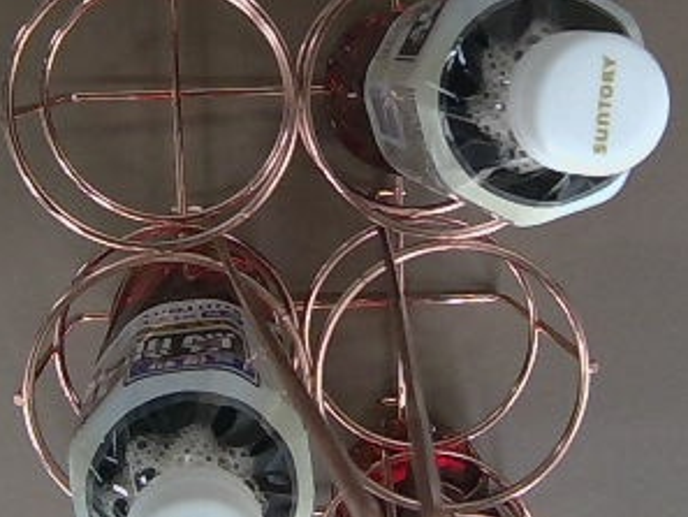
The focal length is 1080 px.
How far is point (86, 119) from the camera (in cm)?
43.8
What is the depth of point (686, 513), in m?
0.46
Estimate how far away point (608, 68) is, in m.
0.23
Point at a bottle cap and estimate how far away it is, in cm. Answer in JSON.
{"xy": [589, 91], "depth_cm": 23.0}
